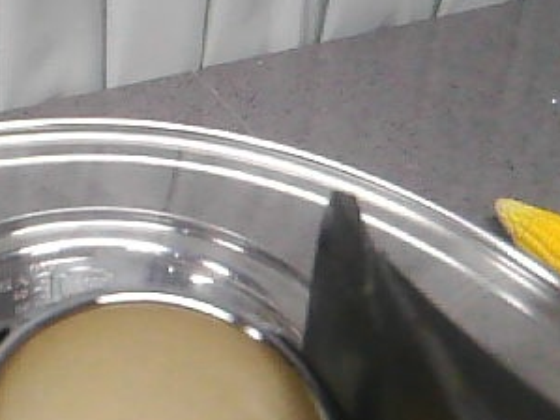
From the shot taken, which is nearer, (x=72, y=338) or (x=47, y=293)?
(x=72, y=338)

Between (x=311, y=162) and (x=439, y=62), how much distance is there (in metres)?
0.674

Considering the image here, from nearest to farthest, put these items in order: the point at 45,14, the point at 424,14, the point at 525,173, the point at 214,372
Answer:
the point at 214,372 < the point at 45,14 < the point at 525,173 < the point at 424,14

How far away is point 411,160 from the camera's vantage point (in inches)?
28.83

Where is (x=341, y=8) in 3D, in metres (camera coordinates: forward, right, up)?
(0.850, 0.058, 0.186)

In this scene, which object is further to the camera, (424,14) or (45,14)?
(424,14)

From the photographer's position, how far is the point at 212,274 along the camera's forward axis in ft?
0.628

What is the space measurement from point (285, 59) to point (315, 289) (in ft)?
2.363

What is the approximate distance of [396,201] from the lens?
198 millimetres

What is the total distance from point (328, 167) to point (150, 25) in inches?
22.27

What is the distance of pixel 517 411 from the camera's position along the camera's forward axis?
0.085 meters

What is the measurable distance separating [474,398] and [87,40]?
26.86 inches

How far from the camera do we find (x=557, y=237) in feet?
2.037

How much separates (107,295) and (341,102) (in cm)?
68.9

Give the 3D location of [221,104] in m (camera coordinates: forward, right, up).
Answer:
(0.765, -0.048, 0.088)

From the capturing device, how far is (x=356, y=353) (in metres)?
0.109

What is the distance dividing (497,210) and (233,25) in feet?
0.886

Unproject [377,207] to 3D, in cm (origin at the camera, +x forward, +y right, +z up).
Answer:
(19.7, 2.0, 0.1)

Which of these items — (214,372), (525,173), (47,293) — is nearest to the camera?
(214,372)

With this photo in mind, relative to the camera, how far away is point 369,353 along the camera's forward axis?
0.105m

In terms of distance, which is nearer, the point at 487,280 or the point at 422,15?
the point at 487,280

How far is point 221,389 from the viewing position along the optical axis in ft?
0.334

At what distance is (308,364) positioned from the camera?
0.108 metres
